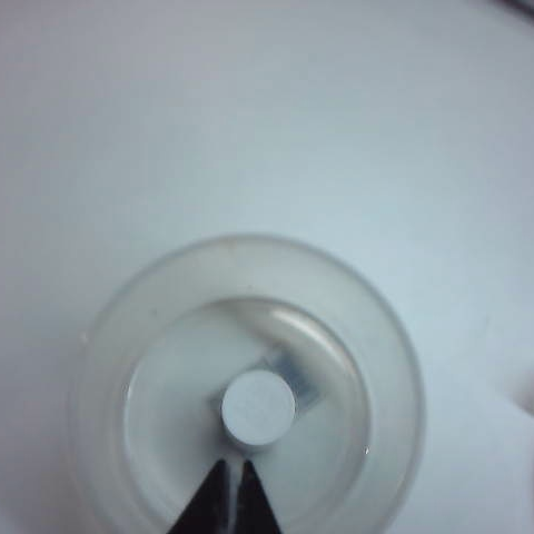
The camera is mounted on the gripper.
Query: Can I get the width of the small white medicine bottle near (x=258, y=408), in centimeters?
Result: Around 3.4 cm across.
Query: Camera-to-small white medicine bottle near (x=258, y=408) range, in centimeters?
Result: Roughly 22.0 cm.
